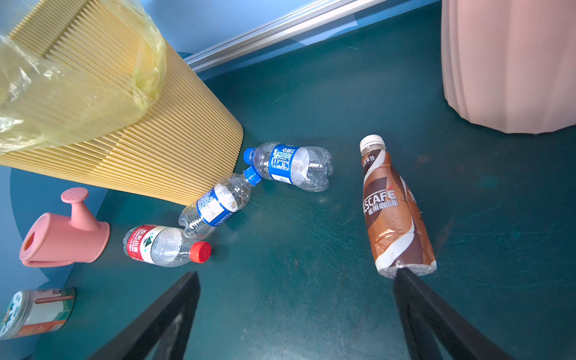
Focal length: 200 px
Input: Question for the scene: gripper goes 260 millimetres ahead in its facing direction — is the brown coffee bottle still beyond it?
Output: No
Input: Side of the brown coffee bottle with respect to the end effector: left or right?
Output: Right
